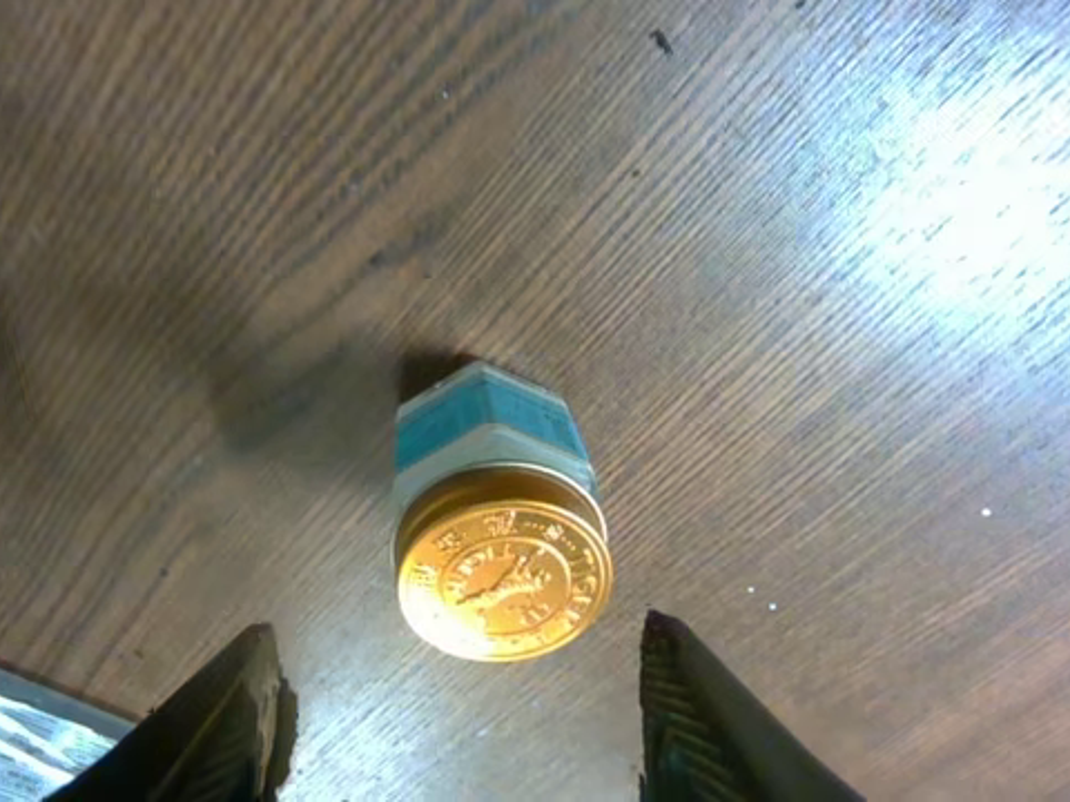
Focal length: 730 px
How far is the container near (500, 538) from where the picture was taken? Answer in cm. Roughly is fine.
Roughly 12 cm.

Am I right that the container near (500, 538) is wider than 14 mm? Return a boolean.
True

